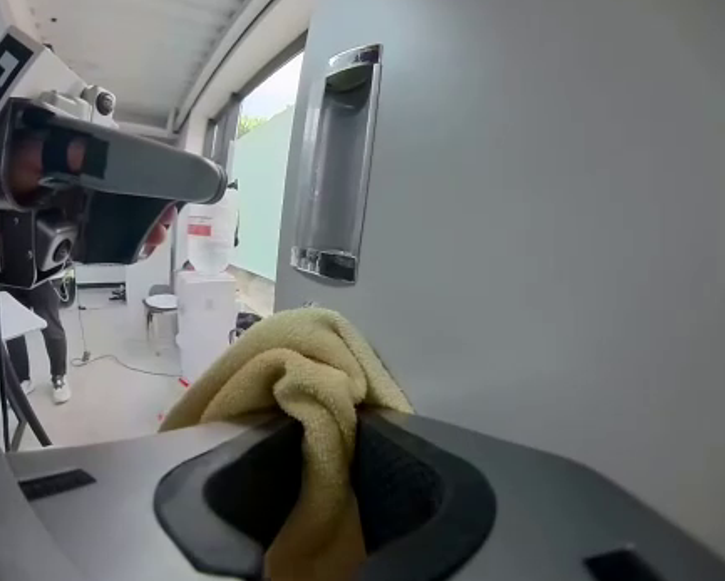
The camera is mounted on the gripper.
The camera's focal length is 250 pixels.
(1) whether the surface at (268,268) is farther from the viewer than the recessed shiny handle at (332,164)
A: Yes B: No
Solution: A: Yes
(2) is the surface at (111,320) behind the yellow cloth at (297,374) depth-wise
A: Yes B: No
Solution: A: Yes
(3) If you measured straight from the recessed shiny handle at (332,164) to the yellow cloth at (297,374) with a ruler, what would you get?
A: 9.3 cm B: 6.5 cm
Solution: A: 9.3 cm
(4) How far does the camera sit from the surface at (380,298)?
A: 10.3 cm B: 5.8 cm
Solution: A: 10.3 cm
(5) Find the distance between the surface at (270,198) and the camera.
A: 58.6 cm B: 311.3 cm C: 102.2 cm D: 178.4 cm
Solution: D: 178.4 cm
(6) Roughly how far is the surface at (380,298) from the surface at (454,198) in the actual scene?
A: 2.7 cm B: 4.7 cm
Solution: B: 4.7 cm
(7) Tell me the distance from the viewpoint to the surface at (518,375).
A: 3.8 cm B: 7.3 cm
Solution: B: 7.3 cm
